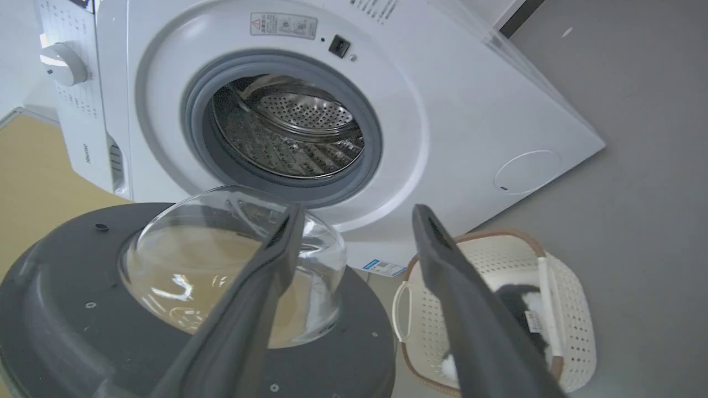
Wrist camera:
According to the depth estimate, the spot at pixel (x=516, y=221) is 56.4 centimeters from the camera.
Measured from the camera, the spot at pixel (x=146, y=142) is 45.1 centimeters away.
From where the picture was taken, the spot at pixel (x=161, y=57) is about 36.2 centimeters away.
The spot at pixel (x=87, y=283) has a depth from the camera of 23.7 centimeters.
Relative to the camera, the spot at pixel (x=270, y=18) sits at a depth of 32.0 centimeters.
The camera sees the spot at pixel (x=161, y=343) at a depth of 21.5 centimeters.
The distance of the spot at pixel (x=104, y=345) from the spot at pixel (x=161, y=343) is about 3.9 centimeters.
